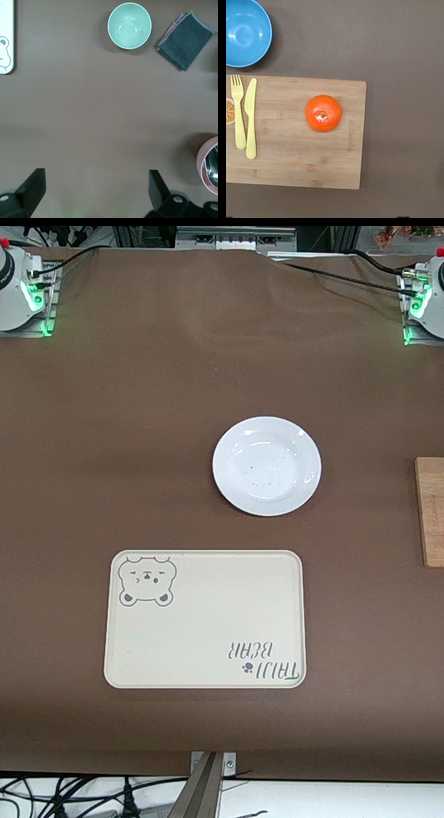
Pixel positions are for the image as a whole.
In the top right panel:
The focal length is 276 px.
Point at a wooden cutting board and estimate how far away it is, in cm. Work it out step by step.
Position in the image: (288, 152)
Edge pixels: (284, 185), (290, 77)
Size in pixels = √((290 - 284)² + (185 - 77)²) = 108 px
Real size ≈ 23.7 cm
Distance from the camera = focal length × real size / size in pixels = 276 × 23.7 / 108 = 60.6 cm
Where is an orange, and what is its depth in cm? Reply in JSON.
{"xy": [323, 114], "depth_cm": 53.3}
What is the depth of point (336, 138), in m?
0.59
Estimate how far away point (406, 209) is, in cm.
63.0
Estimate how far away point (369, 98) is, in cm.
59.6
